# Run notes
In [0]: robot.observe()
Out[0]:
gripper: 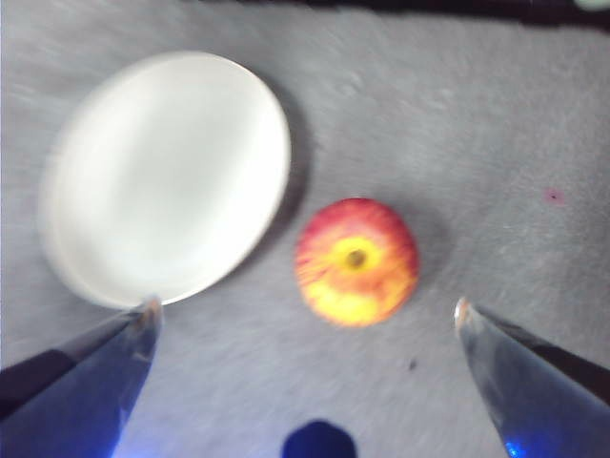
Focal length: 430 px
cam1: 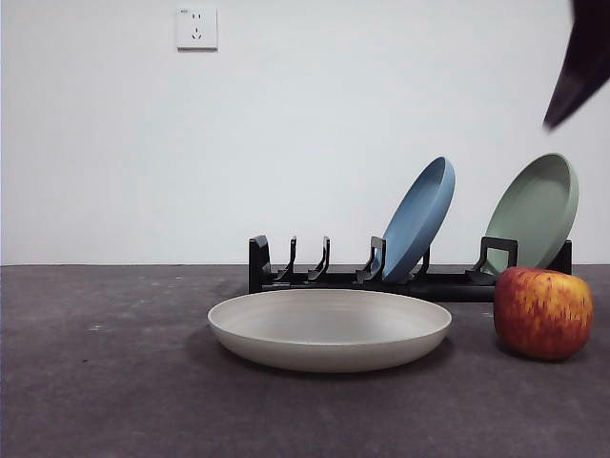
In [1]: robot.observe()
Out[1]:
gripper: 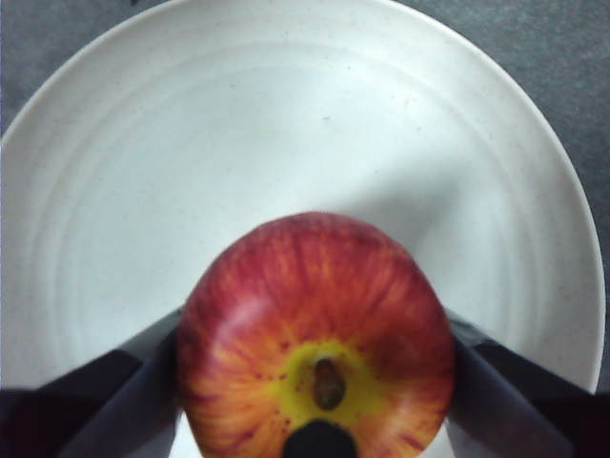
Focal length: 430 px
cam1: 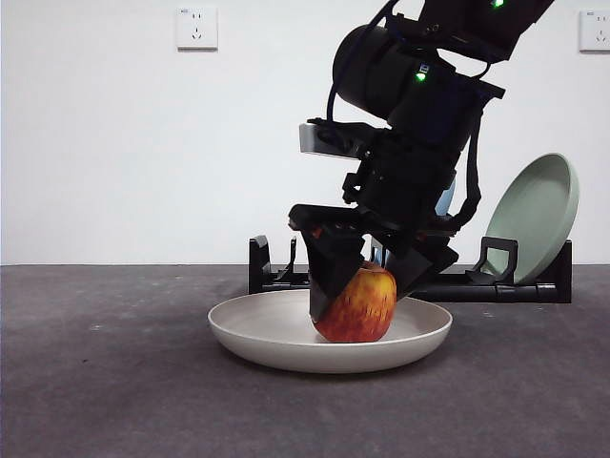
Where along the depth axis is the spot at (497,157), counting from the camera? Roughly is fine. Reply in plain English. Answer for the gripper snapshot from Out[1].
0.15 meters or so.
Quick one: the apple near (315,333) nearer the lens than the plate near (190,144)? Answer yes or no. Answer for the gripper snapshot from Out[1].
Yes
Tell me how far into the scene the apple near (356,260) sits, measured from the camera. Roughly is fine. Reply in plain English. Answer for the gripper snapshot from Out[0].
The apple near (356,260) sits about 0.23 meters away.
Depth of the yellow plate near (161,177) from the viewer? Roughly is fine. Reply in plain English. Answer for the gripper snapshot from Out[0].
Depth: 0.35 meters.
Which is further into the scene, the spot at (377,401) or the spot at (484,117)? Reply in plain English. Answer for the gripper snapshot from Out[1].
The spot at (484,117) is the more distant one.
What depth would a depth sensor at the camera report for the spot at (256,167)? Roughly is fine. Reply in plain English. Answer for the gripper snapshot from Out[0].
That's 0.33 meters.
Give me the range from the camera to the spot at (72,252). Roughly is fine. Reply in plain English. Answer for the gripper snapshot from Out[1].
Roughly 0.16 meters.
